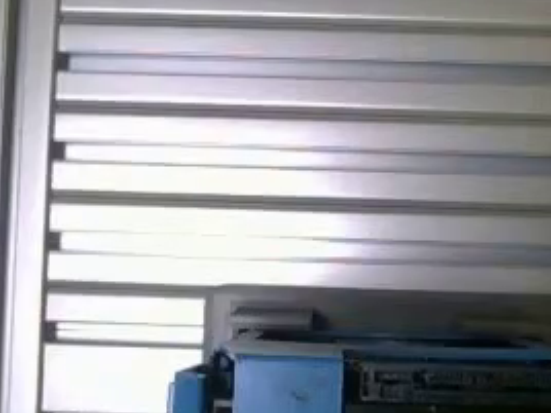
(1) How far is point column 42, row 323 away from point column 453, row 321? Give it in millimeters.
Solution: approx 178 millimeters
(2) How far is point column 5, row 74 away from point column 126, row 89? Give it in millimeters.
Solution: approx 55 millimeters
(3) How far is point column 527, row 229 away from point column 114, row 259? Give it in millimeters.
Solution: approx 180 millimeters
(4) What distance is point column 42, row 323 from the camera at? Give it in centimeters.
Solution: The camera is 36.0 centimeters from point column 42, row 323.
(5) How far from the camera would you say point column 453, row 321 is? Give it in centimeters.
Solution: Approximately 33.9 centimeters.
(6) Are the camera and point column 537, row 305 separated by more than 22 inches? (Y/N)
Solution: N
